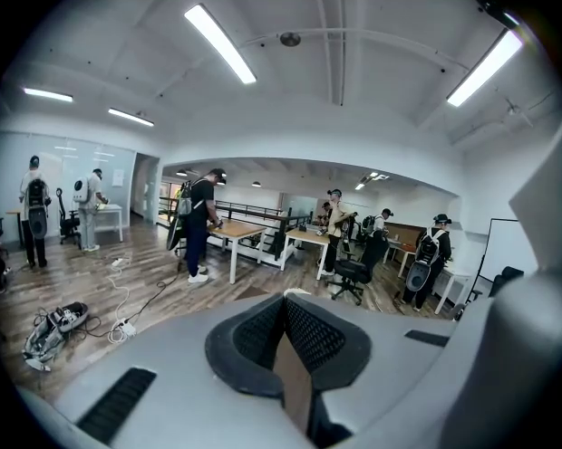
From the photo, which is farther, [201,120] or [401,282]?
[201,120]

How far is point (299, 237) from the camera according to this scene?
237.6cm

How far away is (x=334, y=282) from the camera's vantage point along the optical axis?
214.0 centimetres

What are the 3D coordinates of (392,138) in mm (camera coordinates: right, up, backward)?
(1981, 1559, -1786)

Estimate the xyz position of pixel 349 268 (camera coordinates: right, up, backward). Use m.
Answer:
(1.009, -0.651, -1.834)

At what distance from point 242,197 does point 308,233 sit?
4.27 meters

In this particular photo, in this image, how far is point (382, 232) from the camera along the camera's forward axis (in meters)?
1.74

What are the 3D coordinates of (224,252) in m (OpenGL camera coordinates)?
(-1.241, -0.606, -2.834)

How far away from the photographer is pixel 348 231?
2.39 metres

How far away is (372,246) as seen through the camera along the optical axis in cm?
191.0

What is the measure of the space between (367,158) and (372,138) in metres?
0.41

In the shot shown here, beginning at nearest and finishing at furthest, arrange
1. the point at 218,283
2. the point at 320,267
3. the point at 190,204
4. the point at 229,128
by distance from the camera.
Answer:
the point at 190,204 → the point at 218,283 → the point at 320,267 → the point at 229,128

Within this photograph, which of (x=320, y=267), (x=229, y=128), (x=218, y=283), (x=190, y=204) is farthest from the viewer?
(x=229, y=128)

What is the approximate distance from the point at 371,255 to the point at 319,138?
2179 millimetres

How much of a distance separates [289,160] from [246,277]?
223.5 centimetres

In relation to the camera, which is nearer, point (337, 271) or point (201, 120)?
point (337, 271)

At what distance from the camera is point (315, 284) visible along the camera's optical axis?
2.15 meters

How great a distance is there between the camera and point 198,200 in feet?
5.09

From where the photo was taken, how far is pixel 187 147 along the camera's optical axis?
3.10 m

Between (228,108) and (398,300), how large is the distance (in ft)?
17.51

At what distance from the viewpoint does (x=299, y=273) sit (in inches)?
96.89

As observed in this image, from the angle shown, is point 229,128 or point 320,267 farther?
point 229,128

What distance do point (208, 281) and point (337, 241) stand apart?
227.1 centimetres
